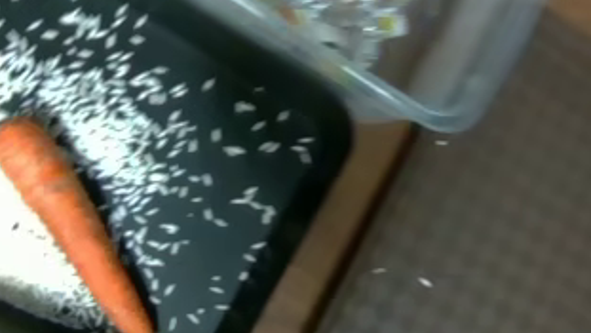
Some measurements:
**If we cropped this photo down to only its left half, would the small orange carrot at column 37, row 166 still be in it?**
Yes

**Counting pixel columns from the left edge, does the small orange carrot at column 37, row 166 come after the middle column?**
No

